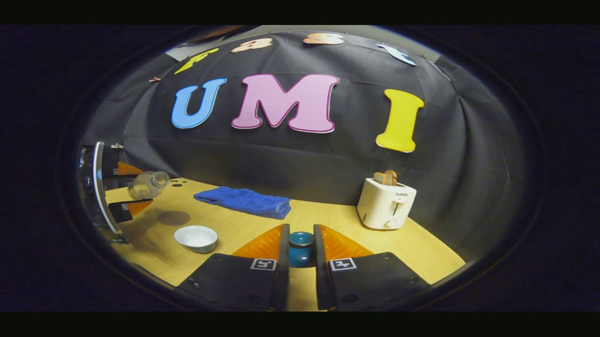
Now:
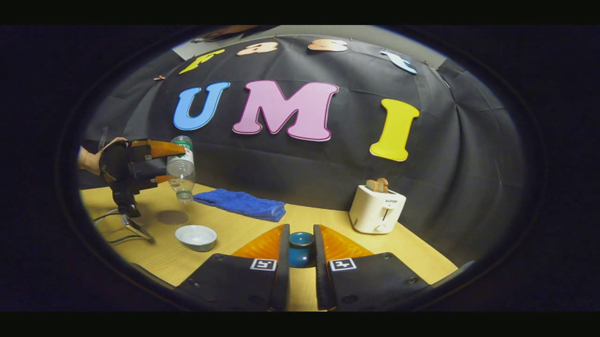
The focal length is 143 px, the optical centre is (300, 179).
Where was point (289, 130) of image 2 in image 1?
[291, 123]
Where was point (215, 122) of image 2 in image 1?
[214, 119]
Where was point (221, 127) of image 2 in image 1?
[219, 123]
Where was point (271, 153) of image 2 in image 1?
[273, 147]
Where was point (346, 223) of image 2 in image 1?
[354, 218]
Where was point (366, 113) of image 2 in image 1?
[369, 104]
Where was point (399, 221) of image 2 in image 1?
[409, 215]
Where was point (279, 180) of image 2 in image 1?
[283, 175]
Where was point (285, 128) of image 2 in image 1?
[286, 121]
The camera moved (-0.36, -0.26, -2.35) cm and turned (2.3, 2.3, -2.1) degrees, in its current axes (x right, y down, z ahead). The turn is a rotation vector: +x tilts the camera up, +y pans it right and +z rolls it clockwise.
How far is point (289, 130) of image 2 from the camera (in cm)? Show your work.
In image 1: (291, 123)
Lens distortion: too large to triangulate
Depth ≈ 47.1 cm
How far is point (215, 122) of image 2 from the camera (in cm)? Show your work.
In image 1: (214, 119)
Lens distortion: too large to triangulate
Depth ≈ 47.3 cm
